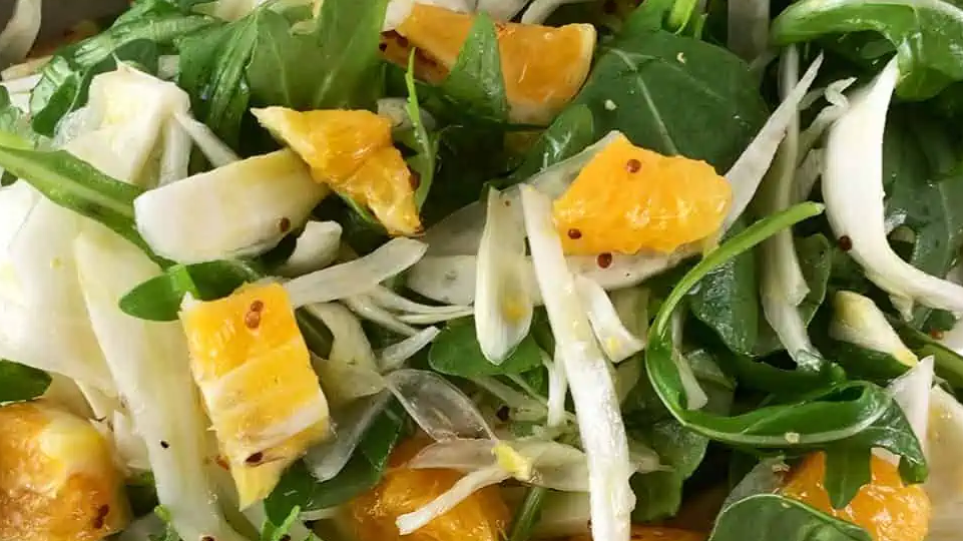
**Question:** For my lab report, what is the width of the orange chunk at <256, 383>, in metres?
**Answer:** approximately 0.020 metres

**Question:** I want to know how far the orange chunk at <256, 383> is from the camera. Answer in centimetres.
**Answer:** approximately 36.0 centimetres

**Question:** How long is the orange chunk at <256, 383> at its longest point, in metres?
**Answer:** approximately 0.035 metres

